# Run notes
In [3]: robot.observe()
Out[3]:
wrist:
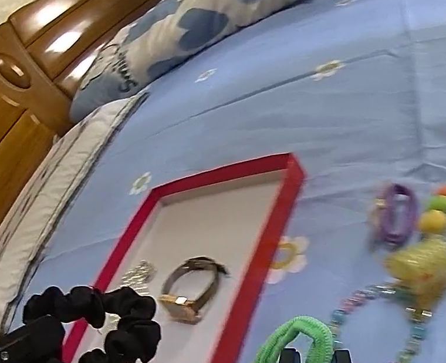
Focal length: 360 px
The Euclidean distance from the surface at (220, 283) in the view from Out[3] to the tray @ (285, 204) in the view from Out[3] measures 8.5 cm.
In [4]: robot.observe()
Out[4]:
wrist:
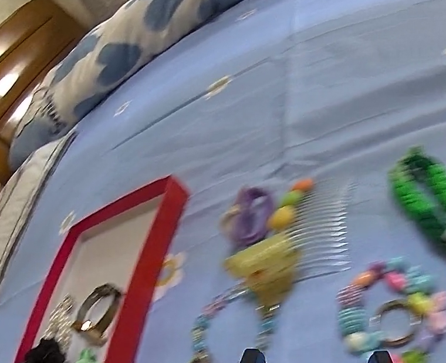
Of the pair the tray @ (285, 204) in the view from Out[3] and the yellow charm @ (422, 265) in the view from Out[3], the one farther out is the tray.
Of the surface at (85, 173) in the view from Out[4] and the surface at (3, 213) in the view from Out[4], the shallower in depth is the surface at (85, 173) in the view from Out[4].
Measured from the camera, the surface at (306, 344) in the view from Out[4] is 17.4 cm away.
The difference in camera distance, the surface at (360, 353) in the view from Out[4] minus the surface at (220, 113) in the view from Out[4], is -29.1 cm.
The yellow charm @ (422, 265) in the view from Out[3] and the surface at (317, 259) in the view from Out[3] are 9.3 cm apart.
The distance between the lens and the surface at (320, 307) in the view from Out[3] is 21.9 cm.
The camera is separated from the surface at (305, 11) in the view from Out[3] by 74.4 cm.
